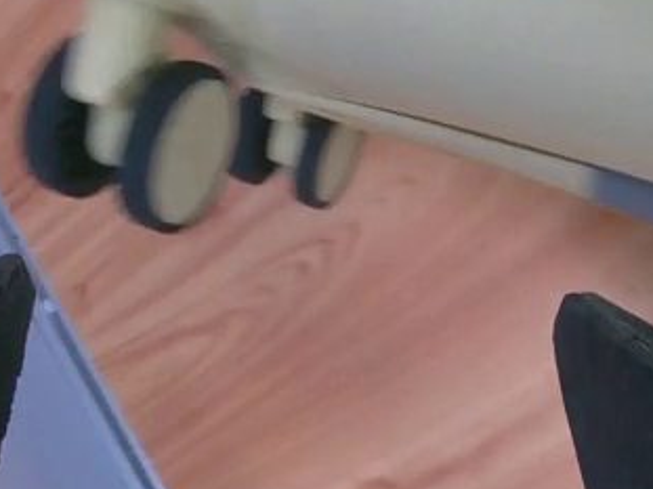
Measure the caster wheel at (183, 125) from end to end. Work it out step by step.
Real size ≈ 5.1 cm
Opposite edges: (159, 229), (198, 61)
Size in pixels = √((198 - 159)² + (229 - 61)²) = 172 px
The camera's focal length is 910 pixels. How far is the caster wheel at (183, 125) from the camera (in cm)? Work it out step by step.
Depth = focal length × real size / size in pixels = 910 × 5.1 / 172 = 27.0 cm
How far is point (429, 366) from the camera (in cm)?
44.2
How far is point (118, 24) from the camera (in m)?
0.253
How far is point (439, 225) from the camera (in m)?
0.438
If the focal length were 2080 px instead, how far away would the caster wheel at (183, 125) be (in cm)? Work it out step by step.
Depth = focal length × real size / size in pixels = 2080 × 5.1 / 172 = 61.7 cm
